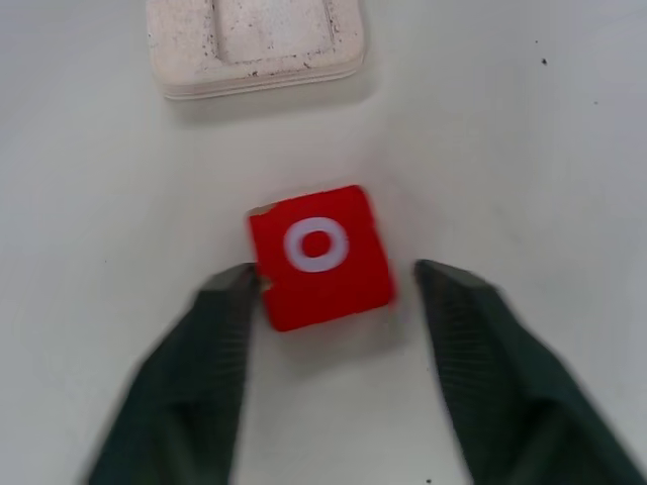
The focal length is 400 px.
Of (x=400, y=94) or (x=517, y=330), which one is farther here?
(x=400, y=94)

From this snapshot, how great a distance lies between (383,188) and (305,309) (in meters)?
0.042

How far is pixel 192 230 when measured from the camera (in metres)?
0.108

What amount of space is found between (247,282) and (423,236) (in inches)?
1.96

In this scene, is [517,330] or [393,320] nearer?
[517,330]

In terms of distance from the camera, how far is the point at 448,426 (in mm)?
88

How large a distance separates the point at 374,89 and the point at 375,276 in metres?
0.057

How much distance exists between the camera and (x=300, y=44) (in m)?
0.109

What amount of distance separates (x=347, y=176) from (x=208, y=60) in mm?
48

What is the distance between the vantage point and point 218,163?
111 millimetres

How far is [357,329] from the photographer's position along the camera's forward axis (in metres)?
0.104

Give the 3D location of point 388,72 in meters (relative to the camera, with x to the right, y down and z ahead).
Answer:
(0.021, -0.050, 0.118)

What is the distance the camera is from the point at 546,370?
0.064 metres

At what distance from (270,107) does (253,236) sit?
4.1 centimetres

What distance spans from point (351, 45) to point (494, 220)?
0.206ft

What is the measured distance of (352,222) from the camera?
0.098 m

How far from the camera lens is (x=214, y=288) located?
0.083m

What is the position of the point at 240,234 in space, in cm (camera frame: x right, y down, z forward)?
(-2.1, -0.2, 10.9)

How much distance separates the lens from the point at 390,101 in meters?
0.116

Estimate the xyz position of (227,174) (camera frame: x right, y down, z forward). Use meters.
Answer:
(-0.025, -0.019, 0.111)

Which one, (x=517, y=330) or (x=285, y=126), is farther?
(x=285, y=126)
